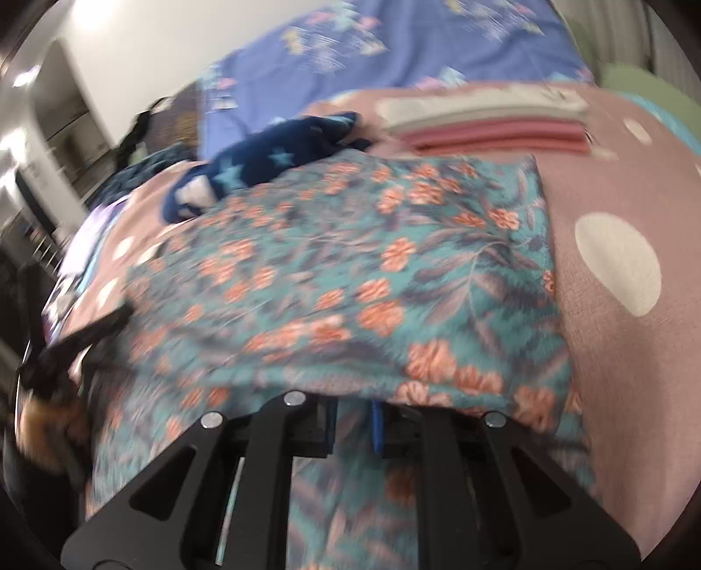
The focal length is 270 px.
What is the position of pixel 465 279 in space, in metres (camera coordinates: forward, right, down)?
(0.097, 0.045, 0.001)

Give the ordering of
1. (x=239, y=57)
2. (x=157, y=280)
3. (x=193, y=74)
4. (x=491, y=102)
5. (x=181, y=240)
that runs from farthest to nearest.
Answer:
(x=193, y=74) → (x=239, y=57) → (x=181, y=240) → (x=157, y=280) → (x=491, y=102)

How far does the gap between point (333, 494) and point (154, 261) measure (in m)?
0.319

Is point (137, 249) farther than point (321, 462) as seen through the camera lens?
Yes

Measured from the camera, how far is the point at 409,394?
0.260 feet

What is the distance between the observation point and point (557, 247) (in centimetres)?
11.0

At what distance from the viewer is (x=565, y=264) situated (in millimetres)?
103

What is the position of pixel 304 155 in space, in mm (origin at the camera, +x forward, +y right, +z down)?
(288, -53, -141)

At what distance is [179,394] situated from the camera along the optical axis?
139 millimetres

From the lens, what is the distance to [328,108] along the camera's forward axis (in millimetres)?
535

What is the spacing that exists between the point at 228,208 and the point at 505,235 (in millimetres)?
285

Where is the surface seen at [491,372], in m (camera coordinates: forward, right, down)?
(0.076, 0.047, 0.032)

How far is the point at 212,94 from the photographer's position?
0.811 metres

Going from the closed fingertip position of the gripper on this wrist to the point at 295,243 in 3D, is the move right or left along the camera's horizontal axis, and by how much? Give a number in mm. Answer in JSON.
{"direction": "left", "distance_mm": 41}

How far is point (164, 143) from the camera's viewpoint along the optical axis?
941mm

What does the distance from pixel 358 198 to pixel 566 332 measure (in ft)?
0.557

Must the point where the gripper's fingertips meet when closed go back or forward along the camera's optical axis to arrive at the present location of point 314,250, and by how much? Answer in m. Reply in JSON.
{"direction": "forward", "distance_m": 0.051}

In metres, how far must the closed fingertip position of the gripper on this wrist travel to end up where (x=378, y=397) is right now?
0.047

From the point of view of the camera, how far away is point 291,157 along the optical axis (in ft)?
0.957

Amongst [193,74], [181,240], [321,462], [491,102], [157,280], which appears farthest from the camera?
[193,74]

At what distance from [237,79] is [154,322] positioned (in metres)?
1.040

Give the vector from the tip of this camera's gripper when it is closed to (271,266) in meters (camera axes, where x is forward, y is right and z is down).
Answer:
(0.057, -0.056, -0.044)

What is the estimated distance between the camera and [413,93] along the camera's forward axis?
1.537 ft

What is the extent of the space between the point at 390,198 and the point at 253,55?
1.050 metres

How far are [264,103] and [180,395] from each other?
989 millimetres

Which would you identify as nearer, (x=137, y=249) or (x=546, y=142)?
(x=546, y=142)

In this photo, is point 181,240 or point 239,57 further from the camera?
point 239,57
